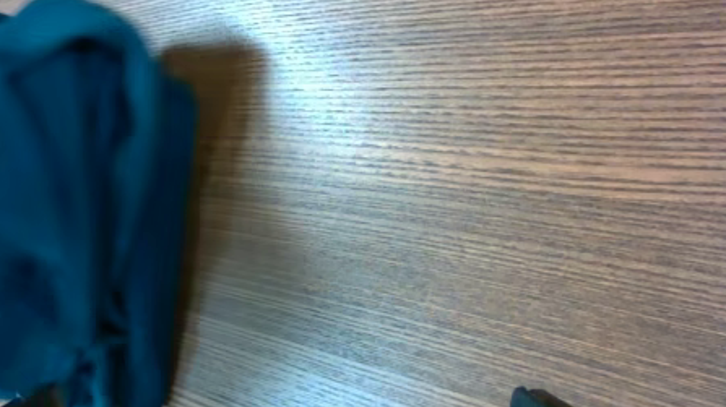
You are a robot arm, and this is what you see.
* **3D dist the spot at pixel column 241, row 180 to the spot at pixel column 540, row 336:** 5.7 inches.
* **closer one (the spot at pixel column 241, row 180, the spot at pixel column 551, row 2):** The spot at pixel column 551, row 2.
* **sensor-to-spot at pixel column 531, row 179 distance:** 7.6 inches.
* **depth of the spot at pixel column 174, row 23:** 10.2 inches.
* **the spot at pixel column 627, row 175 depth:** 7.1 inches.
* **the spot at pixel column 229, row 247 z-depth:** 10.1 inches.
